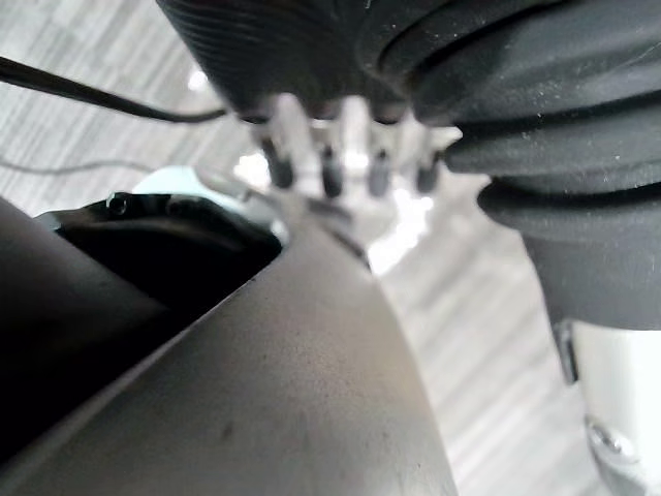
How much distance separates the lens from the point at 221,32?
2.86 inches

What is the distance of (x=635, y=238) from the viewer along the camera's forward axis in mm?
53

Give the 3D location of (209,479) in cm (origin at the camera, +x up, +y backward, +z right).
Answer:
(-3.2, -4.6, -1.9)

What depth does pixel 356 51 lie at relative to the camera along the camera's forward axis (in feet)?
0.212

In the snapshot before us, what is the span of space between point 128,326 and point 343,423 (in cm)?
4.6

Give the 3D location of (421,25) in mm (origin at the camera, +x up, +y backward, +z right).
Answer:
(40, -54, 14)

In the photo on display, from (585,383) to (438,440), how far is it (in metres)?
0.049

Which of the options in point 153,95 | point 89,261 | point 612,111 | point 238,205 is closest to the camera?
point 612,111

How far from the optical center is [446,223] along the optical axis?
0.569m

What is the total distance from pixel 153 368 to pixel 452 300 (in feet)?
1.974

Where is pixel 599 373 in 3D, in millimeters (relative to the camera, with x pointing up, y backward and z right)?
(-30, -84, 69)

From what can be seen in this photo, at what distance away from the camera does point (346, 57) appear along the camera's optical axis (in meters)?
0.075

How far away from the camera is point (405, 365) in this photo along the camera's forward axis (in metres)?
0.080

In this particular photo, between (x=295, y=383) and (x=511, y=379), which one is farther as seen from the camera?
(x=511, y=379)

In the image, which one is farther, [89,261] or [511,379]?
[511,379]

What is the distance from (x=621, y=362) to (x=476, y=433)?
2.362 ft

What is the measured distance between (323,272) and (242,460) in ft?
0.142

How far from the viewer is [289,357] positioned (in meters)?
0.063

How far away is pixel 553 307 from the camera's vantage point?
3.16 inches

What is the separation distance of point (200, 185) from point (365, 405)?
3.83 inches

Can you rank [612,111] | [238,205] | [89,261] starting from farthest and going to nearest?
[238,205], [89,261], [612,111]

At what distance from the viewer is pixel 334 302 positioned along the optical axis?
0.075 metres

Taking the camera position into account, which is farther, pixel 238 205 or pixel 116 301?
pixel 238 205
